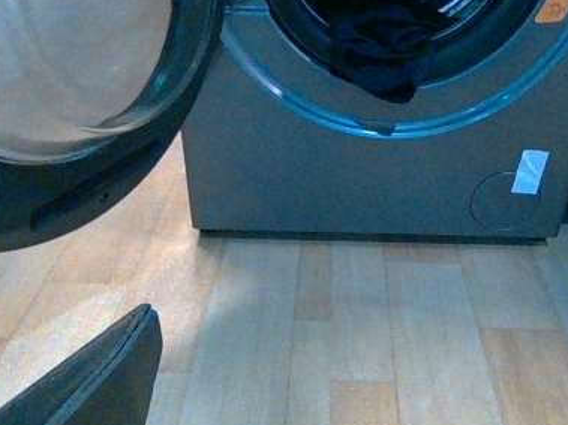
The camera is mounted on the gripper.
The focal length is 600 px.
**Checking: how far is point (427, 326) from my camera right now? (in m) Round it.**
Close to 0.87 m.

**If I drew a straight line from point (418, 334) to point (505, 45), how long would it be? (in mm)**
433 mm

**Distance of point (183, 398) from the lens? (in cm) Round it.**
77 cm from the camera.

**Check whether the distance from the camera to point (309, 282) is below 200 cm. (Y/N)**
Y.

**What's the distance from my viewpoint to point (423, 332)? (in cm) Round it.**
The depth is 86 cm.

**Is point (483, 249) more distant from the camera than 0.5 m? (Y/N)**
Y.

